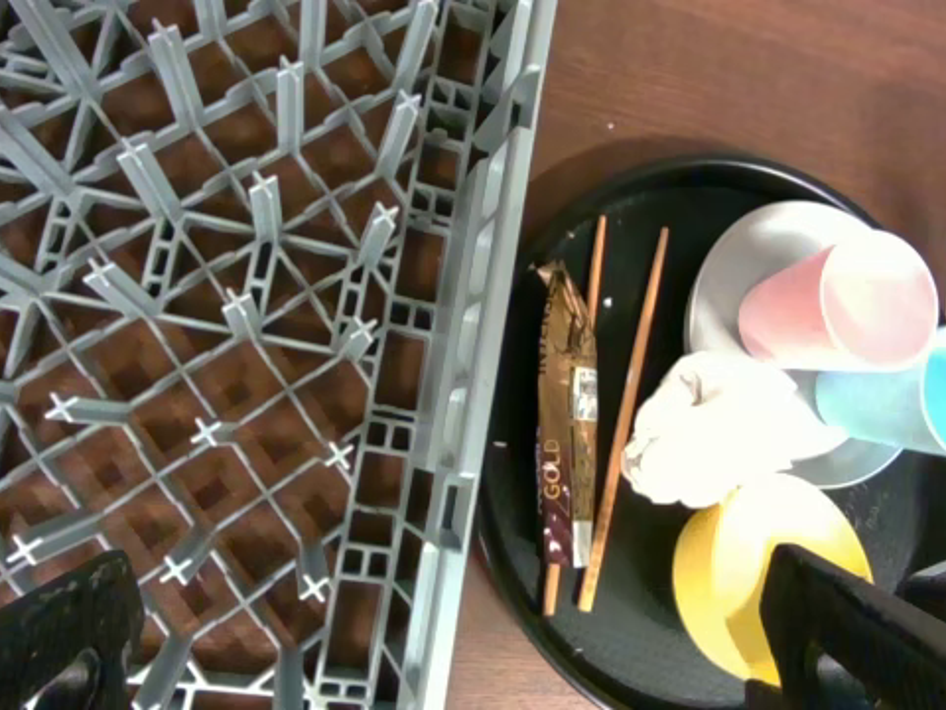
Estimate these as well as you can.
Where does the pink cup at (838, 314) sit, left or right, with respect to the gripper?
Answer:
right
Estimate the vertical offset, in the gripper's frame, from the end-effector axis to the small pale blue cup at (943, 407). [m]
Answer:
down by 0.113
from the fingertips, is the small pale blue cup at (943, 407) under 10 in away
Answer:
Nope
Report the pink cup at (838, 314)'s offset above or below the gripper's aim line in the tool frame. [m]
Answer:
down by 0.056
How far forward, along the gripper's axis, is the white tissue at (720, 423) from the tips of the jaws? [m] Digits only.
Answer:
0.231
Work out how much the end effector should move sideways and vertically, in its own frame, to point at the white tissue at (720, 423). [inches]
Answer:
right by 5.7 and down by 4.6
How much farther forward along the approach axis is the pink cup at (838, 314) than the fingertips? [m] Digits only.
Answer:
0.240
